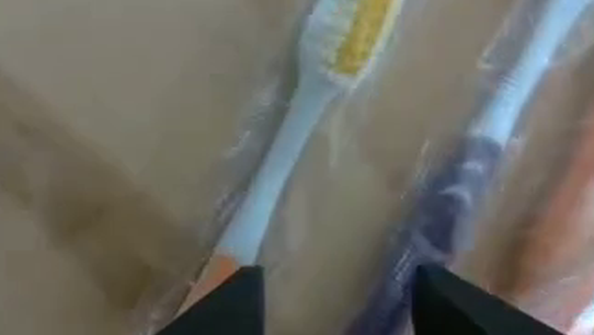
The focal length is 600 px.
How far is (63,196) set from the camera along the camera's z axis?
4.15 inches

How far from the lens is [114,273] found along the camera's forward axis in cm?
10.9

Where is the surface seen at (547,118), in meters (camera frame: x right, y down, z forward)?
(0.052, -0.010, 0.125)

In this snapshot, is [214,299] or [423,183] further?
[423,183]

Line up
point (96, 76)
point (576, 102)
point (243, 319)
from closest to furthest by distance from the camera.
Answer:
point (243, 319) < point (96, 76) < point (576, 102)

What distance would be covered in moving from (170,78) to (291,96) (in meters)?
0.022

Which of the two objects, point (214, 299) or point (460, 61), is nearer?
point (214, 299)

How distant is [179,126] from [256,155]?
0.015 metres

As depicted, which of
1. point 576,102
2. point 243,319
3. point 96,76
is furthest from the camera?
point 576,102

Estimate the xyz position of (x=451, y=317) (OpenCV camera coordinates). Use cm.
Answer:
(2.2, 2.2, 8.6)

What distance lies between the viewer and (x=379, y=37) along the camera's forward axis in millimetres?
116

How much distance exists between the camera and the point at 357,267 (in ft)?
0.390

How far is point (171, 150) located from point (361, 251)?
4.2 centimetres

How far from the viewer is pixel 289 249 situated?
0.116m

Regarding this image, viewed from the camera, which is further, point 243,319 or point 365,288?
point 365,288

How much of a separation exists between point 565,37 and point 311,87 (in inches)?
2.04

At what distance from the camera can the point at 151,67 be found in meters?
0.107

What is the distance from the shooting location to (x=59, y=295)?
10.7cm

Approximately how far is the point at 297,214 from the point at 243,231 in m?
0.011

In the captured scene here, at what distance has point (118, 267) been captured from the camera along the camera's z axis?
10.9 cm

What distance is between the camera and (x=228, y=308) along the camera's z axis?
8.5 cm

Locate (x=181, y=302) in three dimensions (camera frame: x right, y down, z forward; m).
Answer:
(-0.022, 0.025, 0.112)
